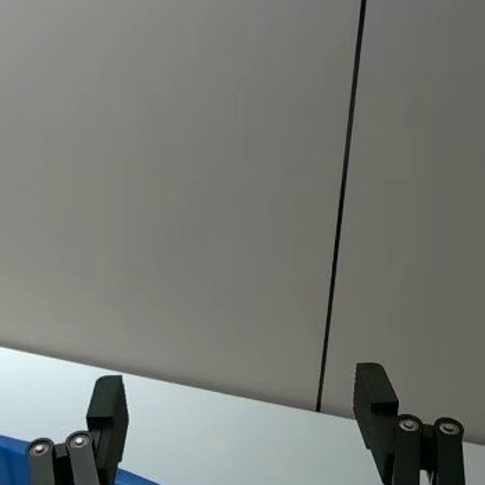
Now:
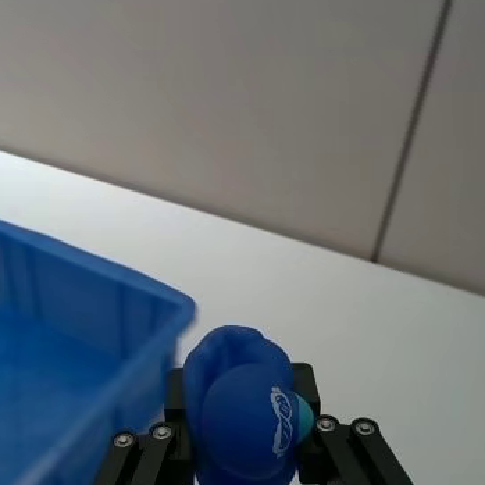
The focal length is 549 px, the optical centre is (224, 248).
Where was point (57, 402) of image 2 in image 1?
out of view
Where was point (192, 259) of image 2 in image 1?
[164, 431]
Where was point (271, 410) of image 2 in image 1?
out of view
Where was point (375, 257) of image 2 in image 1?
[319, 407]
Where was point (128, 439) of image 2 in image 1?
on the gripper
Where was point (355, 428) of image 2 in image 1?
on the gripper
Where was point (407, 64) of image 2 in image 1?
[318, 259]
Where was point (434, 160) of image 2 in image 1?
[351, 327]
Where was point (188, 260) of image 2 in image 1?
[161, 433]
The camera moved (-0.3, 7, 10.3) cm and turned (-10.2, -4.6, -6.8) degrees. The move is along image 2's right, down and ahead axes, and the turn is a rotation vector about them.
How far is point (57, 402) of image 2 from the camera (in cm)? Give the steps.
In image 1: out of view, so can't triangulate
Depth ~ 33.6 cm
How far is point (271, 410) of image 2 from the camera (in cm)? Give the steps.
In image 1: out of view, so can't triangulate
Depth ~ 14.3 cm
